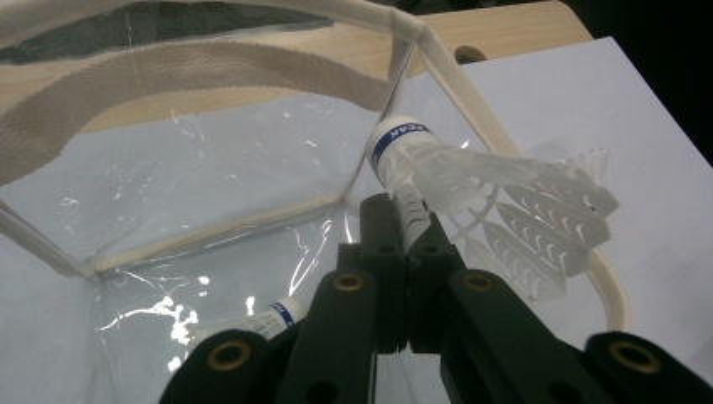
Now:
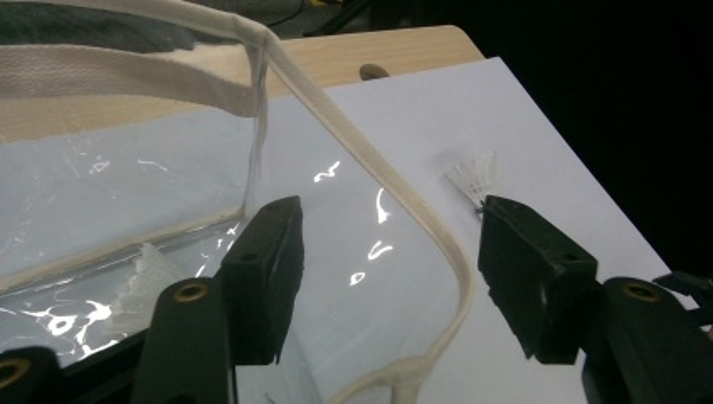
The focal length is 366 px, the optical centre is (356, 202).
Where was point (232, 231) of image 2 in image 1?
[331, 217]
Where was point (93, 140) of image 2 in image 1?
[206, 122]
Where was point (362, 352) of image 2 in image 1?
hidden
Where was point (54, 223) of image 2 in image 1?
[176, 200]
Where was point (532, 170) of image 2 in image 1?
[645, 168]
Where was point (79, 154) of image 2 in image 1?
[195, 135]
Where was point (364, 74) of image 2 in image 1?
[458, 57]
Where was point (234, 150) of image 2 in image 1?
[333, 136]
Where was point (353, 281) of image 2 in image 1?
hidden
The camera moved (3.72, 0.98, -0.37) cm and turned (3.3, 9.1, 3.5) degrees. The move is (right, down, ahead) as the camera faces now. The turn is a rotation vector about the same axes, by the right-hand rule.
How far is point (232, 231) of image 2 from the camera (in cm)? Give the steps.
In image 1: (331, 217)
Lens distortion: small
Corrected for the turn = (331, 217) rotated by (-3.3, -9.1, -3.5) degrees = (273, 242)
Parallax in x = 273 - 232 = 41 px
Pixels from centre = 273 - 356 = -83 px
Depth = (focal length * move right - pixels from centre * move ahead) / parallax = (366 * 3.72 - (-83) * (-0.37)) / 41 = (1361.52 - 30.71) / 41 = 1330.81 / 41 = 32.5 cm
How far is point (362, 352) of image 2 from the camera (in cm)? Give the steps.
In image 1: hidden, so can't triangulate
Depth: about 31.7 cm
